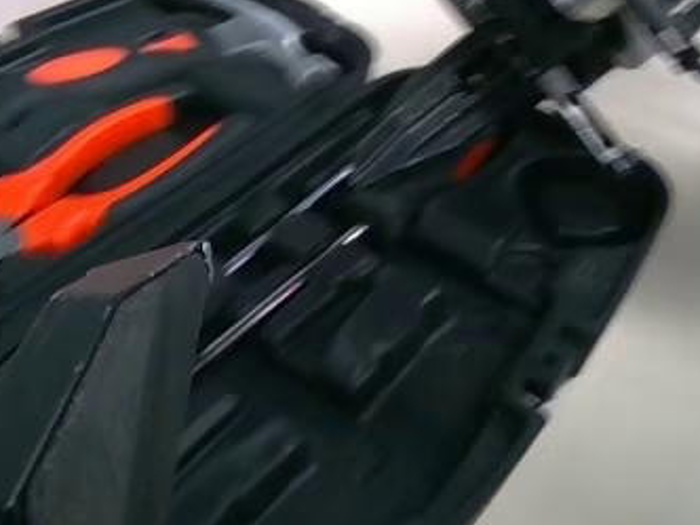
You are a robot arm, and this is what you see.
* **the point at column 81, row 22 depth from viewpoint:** 39 centimetres.
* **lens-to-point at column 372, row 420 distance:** 26 centimetres.
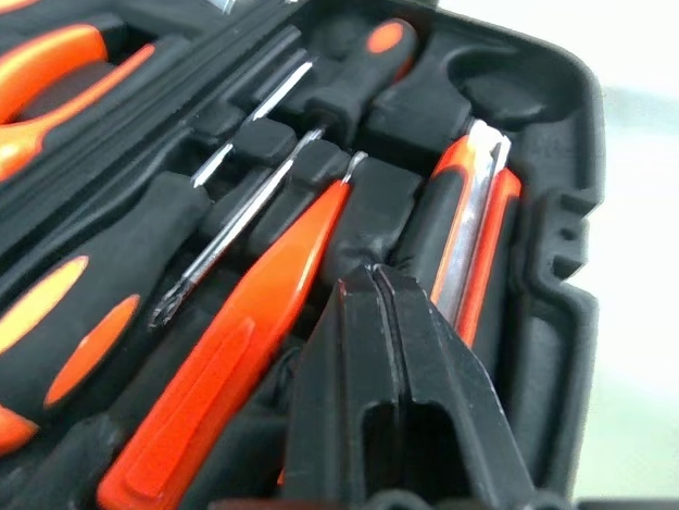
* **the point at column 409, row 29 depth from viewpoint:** 19 centimetres.
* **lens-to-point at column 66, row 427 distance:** 9 centimetres.
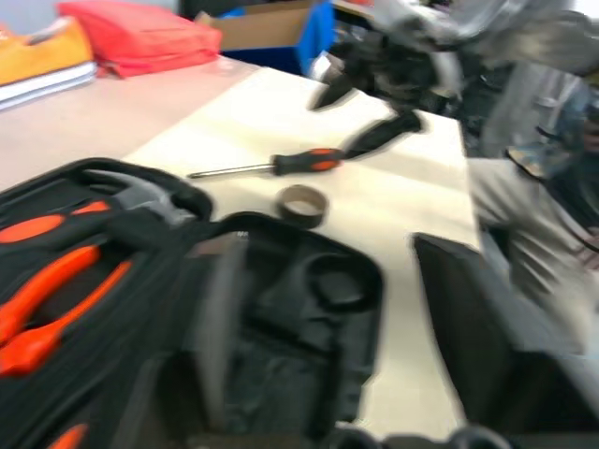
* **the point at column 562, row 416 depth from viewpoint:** 6 centimetres.
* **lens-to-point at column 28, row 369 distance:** 18 centimetres.
